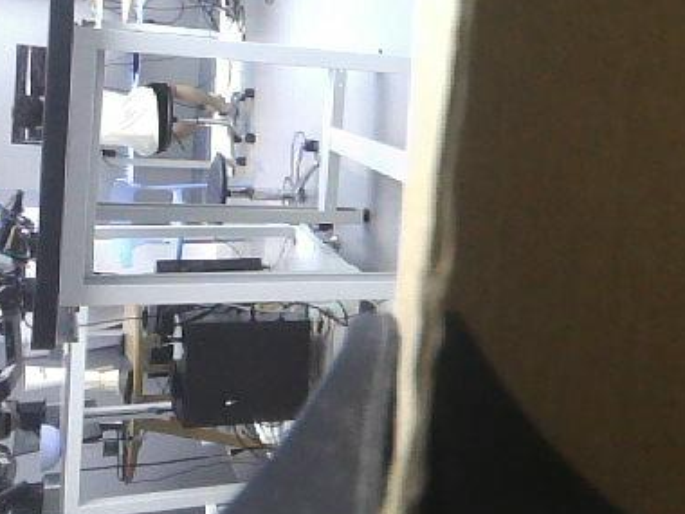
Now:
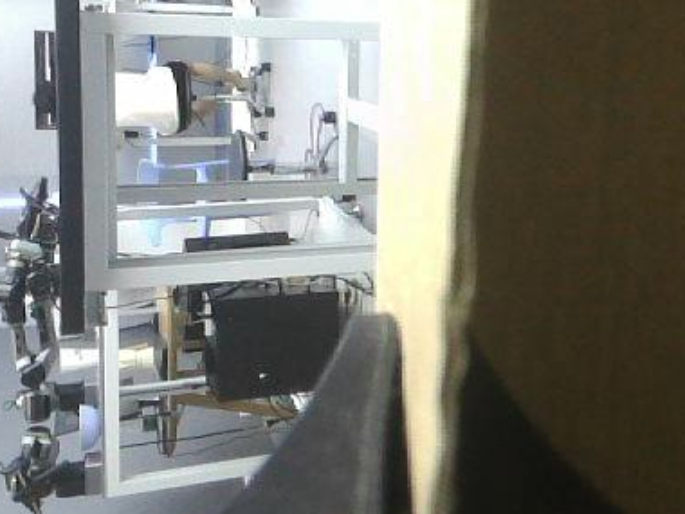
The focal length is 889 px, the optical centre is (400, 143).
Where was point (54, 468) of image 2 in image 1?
[12, 488]
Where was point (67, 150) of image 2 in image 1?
[50, 162]
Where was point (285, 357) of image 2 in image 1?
[253, 386]
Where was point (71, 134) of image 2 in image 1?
[55, 146]
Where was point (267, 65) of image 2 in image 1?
[250, 91]
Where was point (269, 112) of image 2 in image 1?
[249, 138]
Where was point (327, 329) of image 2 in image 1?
[297, 359]
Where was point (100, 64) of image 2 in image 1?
[89, 77]
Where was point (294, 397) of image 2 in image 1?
[258, 427]
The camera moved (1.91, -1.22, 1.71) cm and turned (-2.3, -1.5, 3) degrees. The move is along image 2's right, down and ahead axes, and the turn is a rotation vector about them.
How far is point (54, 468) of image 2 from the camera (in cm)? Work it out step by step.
Same point in image 1: (12, 488)
Lens distortion: small
Corrected for the turn = (12, 488) rotated by (2.3, 1.5, -3) degrees = (62, 463)
Parallax in x = 62 - 54 = 8 px, too small to triangulate
Depth ≈ 316.9 cm
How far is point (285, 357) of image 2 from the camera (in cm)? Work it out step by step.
Same point in image 1: (253, 386)
Lens distortion: small
Corrected for the turn = (253, 386) rotated by (2.3, 1.5, -3) degrees = (290, 354)
Parallax in x = 290 - 285 = 5 px, too small to triangulate
Depth ≈ 360.2 cm
